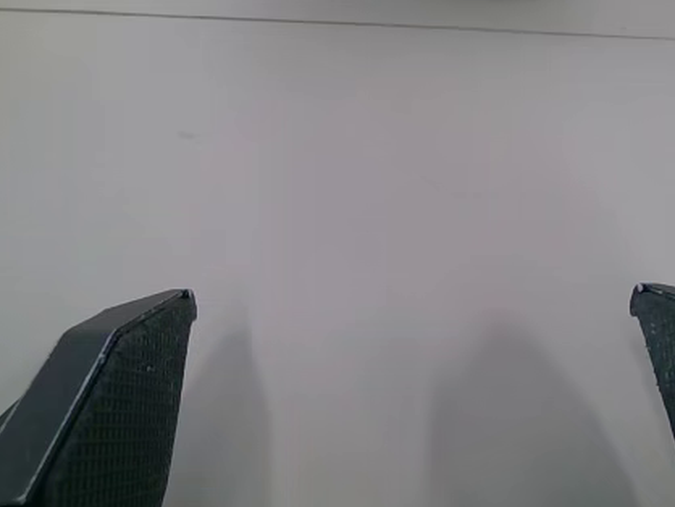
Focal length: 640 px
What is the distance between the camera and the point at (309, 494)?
4.0 inches
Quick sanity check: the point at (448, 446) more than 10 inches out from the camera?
No
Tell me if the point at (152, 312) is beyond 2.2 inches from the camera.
Yes
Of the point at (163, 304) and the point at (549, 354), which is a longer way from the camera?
The point at (549, 354)
